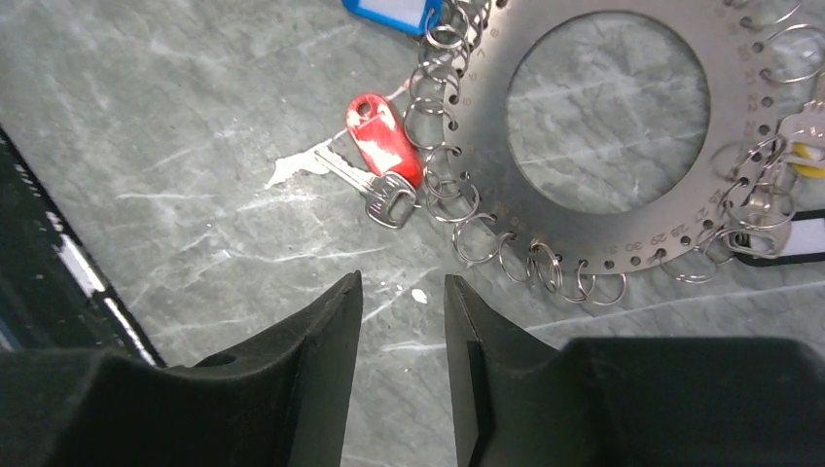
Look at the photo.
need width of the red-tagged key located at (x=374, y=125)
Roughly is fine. 21 millimetres
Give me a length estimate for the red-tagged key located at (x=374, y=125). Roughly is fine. 41 millimetres
